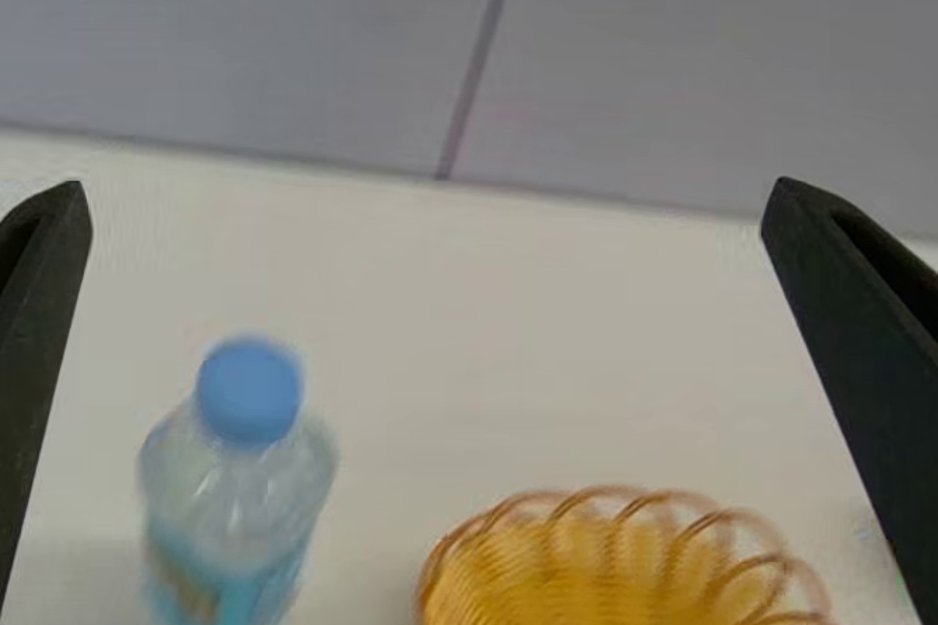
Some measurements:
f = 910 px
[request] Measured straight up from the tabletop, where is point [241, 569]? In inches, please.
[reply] Measured up from the tabletop, point [241, 569] is at 4.1 inches.
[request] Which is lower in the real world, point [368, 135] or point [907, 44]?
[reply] The one that's lower is point [368, 135].
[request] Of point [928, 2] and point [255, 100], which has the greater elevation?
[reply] Of point [928, 2] and point [255, 100], point [928, 2] is higher.
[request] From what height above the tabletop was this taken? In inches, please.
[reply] The lens's height over the tabletop is 15.9 inches.
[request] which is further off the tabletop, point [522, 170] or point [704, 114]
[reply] Of point [522, 170] and point [704, 114], point [704, 114] is higher.
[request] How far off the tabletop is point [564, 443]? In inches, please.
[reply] Measured up from the tabletop, point [564, 443] is at 0.0 inches.
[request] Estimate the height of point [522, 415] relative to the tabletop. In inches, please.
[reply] Point [522, 415] is 0.0 inches above the tabletop.
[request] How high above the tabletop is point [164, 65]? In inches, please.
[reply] Point [164, 65] is 2.7 inches above the tabletop.
